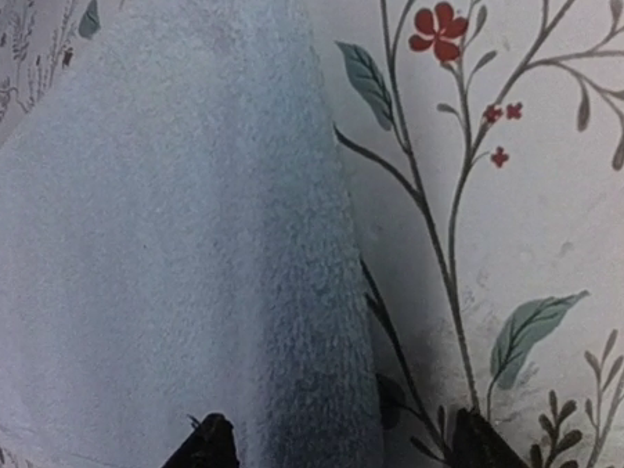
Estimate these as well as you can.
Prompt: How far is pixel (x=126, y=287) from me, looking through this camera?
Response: approximately 5.9 in

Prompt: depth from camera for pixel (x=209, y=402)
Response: approximately 5.0 in

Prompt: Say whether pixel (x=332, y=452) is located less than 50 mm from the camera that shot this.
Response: no

